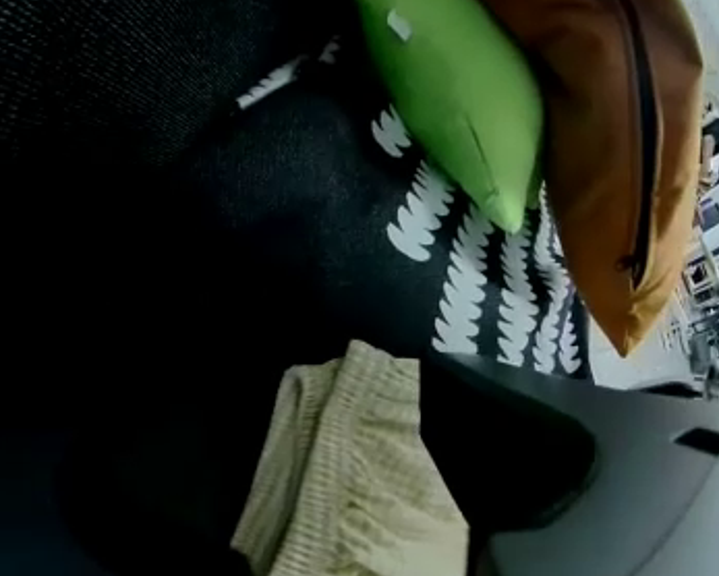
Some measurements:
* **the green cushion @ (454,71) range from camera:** 20.4 centimeters
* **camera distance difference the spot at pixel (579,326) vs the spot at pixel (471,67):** 17.8 centimeters
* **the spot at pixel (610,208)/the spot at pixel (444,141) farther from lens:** the spot at pixel (444,141)
